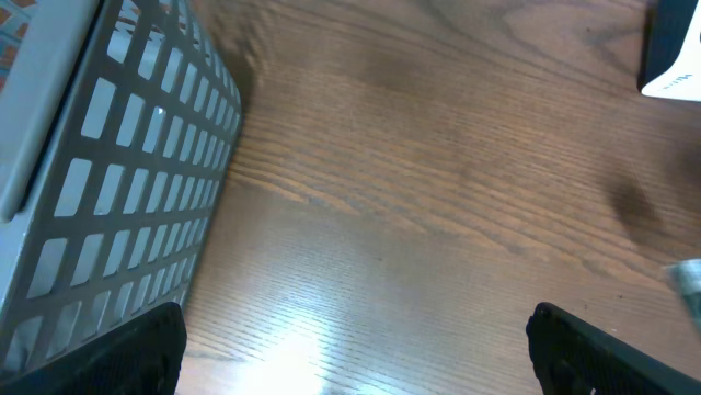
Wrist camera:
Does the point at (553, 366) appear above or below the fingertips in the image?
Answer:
below
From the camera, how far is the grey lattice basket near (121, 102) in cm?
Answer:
17.2
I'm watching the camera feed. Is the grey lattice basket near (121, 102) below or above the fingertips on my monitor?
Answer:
above
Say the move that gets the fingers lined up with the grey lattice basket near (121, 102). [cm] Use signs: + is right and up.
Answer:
(-11.2, 3.8)
